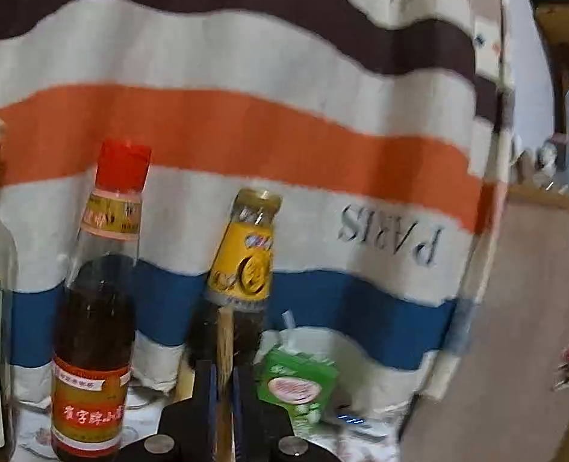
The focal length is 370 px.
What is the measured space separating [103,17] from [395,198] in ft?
0.923

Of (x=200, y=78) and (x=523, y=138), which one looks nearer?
(x=200, y=78)

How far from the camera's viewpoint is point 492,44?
36.9 cm

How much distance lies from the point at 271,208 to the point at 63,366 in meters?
0.192

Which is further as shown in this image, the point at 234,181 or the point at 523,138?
the point at 523,138

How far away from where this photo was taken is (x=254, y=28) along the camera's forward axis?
0.249 metres

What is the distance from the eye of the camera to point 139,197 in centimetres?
23.3

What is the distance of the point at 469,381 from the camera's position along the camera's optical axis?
37.3cm

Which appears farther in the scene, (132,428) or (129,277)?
(132,428)

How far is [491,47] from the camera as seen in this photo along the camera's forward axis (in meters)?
0.370

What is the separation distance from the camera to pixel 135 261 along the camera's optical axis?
0.798ft

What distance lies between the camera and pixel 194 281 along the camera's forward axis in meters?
0.277

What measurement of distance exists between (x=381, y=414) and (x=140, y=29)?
0.385 metres

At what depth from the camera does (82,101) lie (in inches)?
8.23

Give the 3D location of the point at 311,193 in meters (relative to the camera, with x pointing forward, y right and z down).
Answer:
(0.334, 0.025, -0.034)

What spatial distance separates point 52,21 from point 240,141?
169 millimetres

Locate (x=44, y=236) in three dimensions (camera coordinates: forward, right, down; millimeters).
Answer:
(211, -159, 0)

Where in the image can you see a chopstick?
(224, 453)
